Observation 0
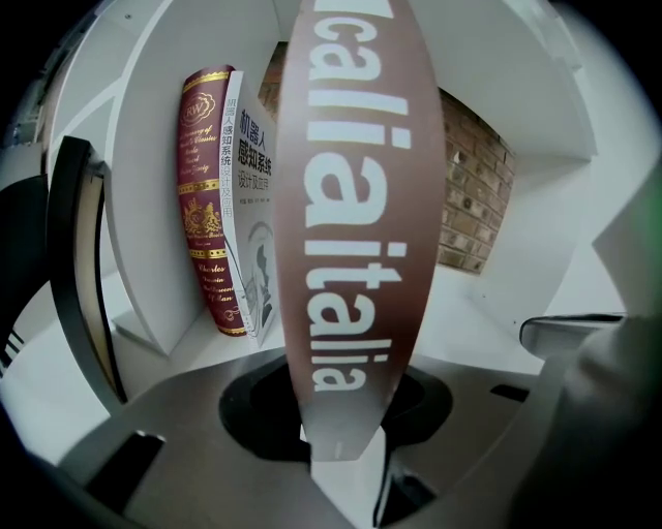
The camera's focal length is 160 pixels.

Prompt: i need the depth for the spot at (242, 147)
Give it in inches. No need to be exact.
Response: about 4 in

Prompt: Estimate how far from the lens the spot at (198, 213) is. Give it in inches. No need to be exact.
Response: about 4 in

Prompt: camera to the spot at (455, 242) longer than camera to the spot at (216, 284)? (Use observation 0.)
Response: yes

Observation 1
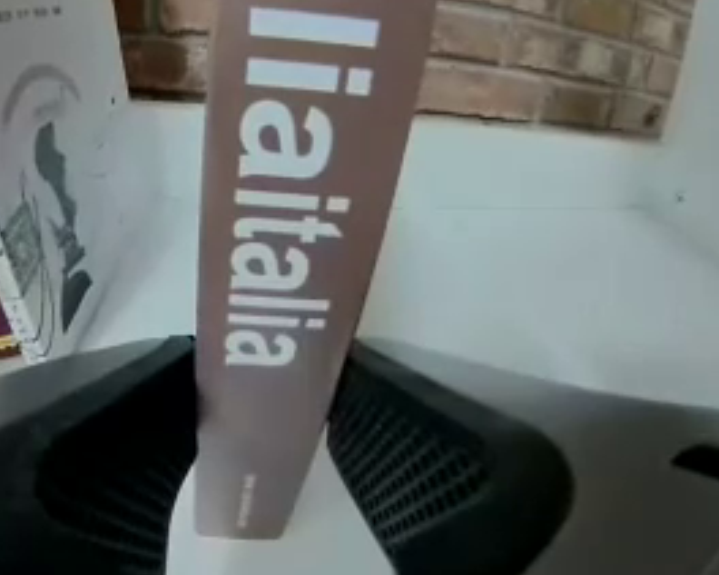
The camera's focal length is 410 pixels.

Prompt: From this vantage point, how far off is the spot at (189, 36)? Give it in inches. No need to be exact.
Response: about 11 in

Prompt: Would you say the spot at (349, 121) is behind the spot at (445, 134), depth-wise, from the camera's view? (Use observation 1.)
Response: no

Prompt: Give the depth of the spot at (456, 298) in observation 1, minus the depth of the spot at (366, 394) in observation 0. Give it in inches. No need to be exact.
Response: 9 in

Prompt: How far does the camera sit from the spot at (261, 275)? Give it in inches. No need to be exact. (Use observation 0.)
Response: about 7 in

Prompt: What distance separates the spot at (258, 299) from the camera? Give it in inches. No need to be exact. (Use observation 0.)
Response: about 6 in

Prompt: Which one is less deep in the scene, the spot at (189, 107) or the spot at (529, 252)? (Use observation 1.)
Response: the spot at (189, 107)

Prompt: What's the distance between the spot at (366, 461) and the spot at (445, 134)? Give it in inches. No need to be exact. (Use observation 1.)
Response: about 12 in

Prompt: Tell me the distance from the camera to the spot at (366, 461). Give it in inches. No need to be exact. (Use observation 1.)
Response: about 4 in

